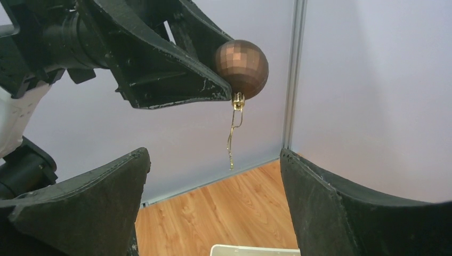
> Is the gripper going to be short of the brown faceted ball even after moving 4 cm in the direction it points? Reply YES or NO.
YES
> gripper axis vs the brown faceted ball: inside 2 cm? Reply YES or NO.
NO
